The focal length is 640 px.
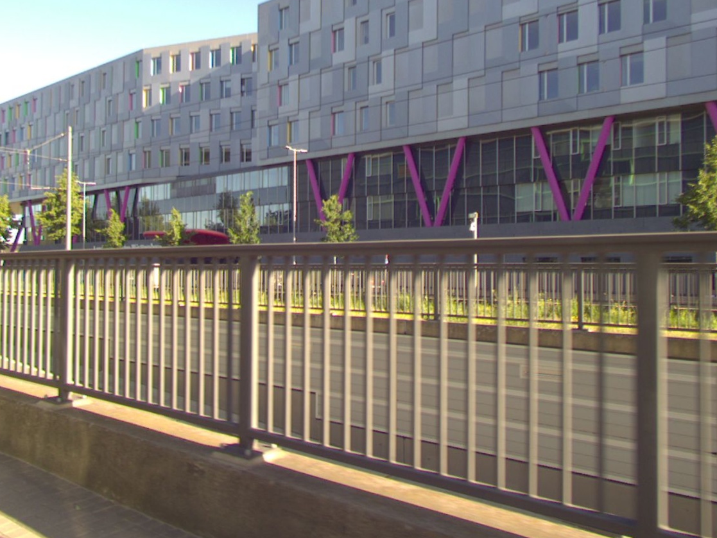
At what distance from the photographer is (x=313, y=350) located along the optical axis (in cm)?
1289

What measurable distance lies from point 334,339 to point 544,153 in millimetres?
38428

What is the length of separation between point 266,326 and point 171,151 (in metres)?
65.8

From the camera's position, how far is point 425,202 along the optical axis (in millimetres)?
53711

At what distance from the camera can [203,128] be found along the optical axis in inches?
2889

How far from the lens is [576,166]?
1854 inches

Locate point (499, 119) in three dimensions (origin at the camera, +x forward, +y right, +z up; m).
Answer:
(48.88, 10.34, 10.89)

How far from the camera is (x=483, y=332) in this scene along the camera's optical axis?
10.9 meters

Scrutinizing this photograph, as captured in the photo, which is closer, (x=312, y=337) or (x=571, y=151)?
(x=312, y=337)

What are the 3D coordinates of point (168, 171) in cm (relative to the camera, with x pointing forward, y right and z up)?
(7457, -2281, 1137)

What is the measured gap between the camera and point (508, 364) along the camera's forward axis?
10547 mm

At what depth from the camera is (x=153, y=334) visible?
15987 millimetres

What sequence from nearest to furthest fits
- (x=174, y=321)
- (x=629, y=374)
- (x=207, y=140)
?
(x=629, y=374)
(x=174, y=321)
(x=207, y=140)

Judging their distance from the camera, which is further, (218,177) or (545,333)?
(218,177)

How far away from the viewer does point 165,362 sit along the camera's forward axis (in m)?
15.8

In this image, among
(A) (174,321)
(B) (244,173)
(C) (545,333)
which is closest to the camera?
(C) (545,333)

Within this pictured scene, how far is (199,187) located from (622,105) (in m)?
44.2

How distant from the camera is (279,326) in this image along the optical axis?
1348 centimetres

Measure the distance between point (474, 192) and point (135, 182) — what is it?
44.1 meters

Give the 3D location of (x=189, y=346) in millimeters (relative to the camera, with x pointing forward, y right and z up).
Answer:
(15206, -4108, -1821)

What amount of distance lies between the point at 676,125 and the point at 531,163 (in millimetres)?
9371

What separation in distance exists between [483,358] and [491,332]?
1.41 feet

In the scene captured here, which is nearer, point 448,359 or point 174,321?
point 448,359
